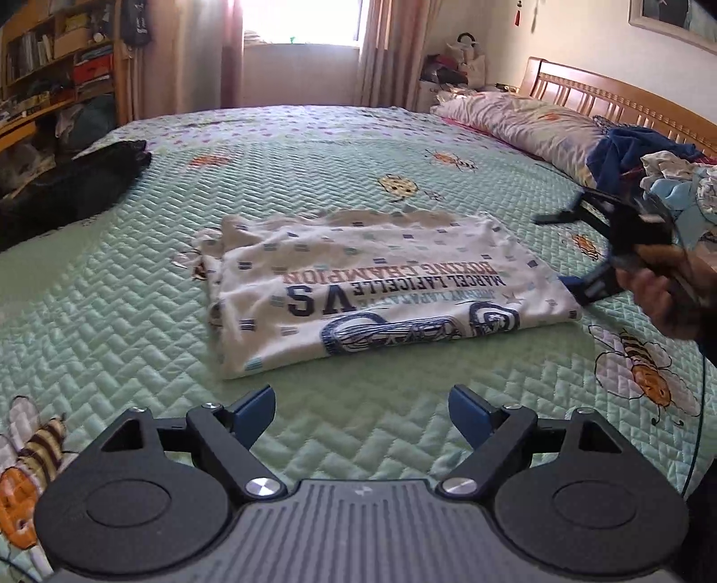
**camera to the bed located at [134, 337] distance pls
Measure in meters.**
0.235

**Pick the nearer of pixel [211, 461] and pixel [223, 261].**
pixel [211, 461]

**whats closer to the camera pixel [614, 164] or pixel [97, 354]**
pixel [97, 354]

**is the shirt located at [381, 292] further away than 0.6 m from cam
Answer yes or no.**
no

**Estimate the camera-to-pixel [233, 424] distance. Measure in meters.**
0.105

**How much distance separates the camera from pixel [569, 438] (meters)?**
0.070

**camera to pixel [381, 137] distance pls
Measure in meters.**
0.878

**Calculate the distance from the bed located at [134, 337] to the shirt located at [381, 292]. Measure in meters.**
0.222

